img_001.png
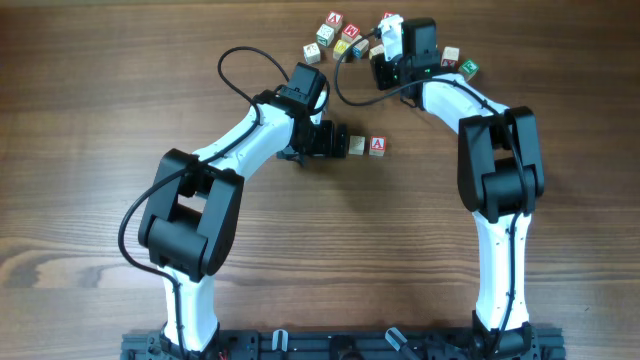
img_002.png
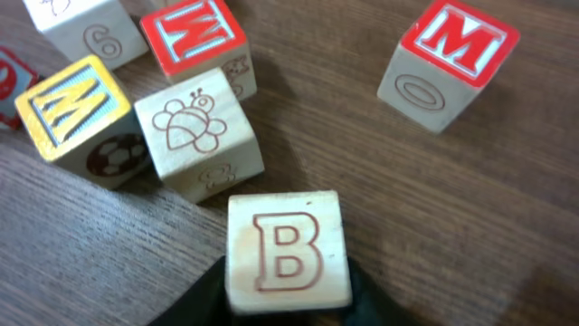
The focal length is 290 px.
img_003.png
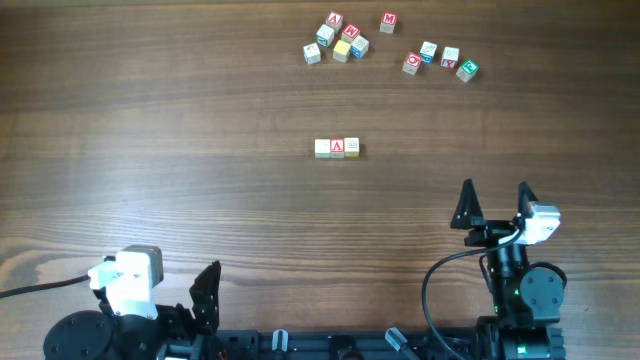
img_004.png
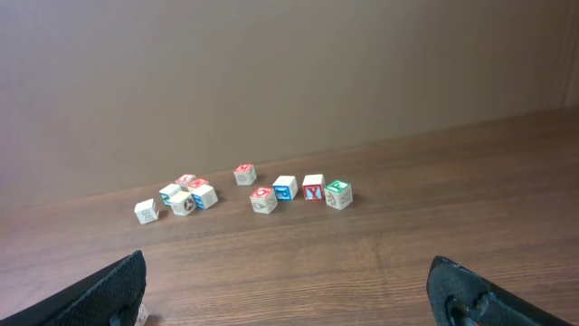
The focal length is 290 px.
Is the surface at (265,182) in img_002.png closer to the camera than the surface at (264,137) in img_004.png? Yep
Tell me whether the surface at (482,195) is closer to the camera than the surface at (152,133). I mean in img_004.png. Yep
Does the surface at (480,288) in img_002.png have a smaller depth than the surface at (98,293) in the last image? Nope
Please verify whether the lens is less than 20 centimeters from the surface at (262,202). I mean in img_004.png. Nope
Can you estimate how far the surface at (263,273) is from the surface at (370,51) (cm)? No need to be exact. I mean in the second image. 11 centimeters
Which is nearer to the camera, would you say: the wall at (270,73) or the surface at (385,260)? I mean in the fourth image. The surface at (385,260)
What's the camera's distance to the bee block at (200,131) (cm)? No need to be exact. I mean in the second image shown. 9 centimeters
